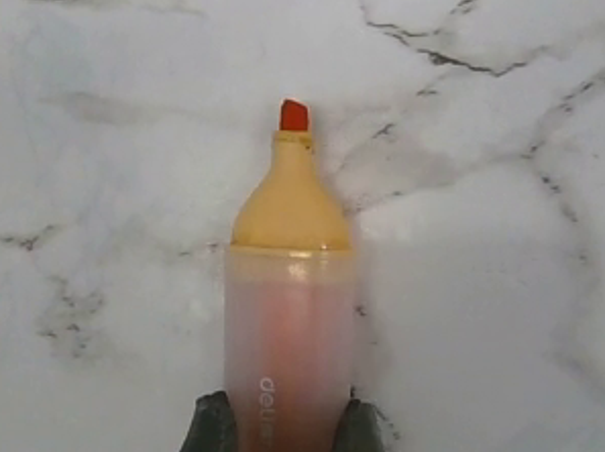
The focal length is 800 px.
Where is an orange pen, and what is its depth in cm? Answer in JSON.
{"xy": [290, 273], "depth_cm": 13.8}
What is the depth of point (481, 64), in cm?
14.1
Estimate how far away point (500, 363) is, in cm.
14.8
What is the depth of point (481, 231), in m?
0.14
